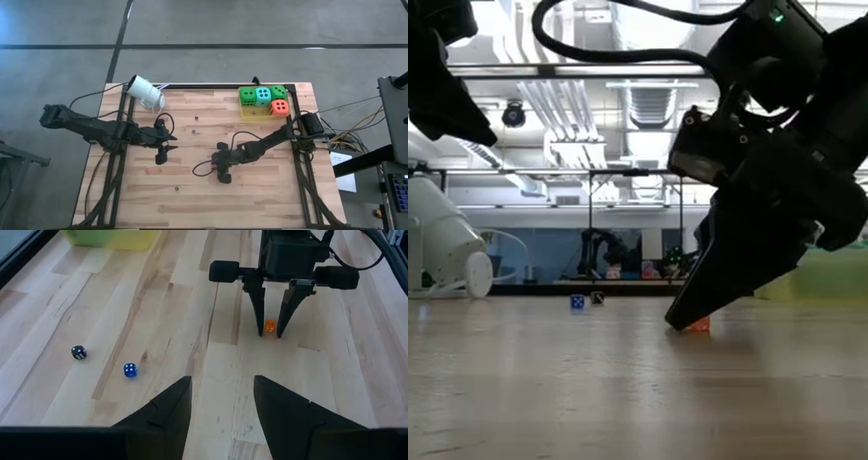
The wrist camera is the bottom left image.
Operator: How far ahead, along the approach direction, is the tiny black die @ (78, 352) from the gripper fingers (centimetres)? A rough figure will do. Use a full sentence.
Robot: The approach-axis offset between the TCP and the tiny black die @ (78, 352) is 16 cm.
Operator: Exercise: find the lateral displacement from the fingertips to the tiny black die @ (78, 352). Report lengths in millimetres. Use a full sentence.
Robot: With respect to the gripper tips, the lateral displacement of the tiny black die @ (78, 352) is 181 mm to the left.
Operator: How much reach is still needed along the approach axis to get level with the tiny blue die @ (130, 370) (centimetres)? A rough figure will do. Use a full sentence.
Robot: In the pointing direction, the distance still to close between the jaws and the tiny blue die @ (130, 370) is 14 cm.
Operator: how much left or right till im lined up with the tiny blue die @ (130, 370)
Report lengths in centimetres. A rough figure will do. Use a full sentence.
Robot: Measured sideways from the fingers, the position of the tiny blue die @ (130, 370) is 11 cm to the left.
